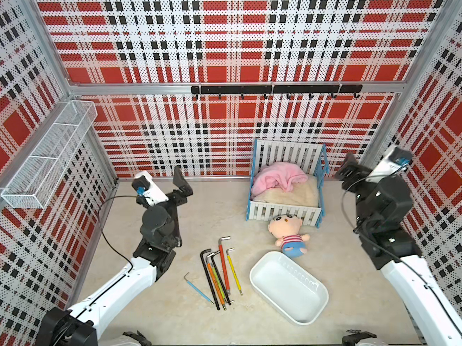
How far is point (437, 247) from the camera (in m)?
0.815
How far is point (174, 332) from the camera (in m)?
0.811
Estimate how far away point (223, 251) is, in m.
0.984
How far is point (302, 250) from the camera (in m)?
0.921
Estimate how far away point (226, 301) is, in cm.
86.3
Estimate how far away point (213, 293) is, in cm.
88.5
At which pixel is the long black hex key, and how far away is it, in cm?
(201, 254), 97.3 cm
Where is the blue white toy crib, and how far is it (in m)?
(285, 183), 1.013 m
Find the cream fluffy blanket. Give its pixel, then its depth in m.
(305, 192), 1.063 m
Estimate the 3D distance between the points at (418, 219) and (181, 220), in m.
0.872
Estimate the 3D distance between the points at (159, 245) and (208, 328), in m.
0.397
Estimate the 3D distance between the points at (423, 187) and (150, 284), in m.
0.917
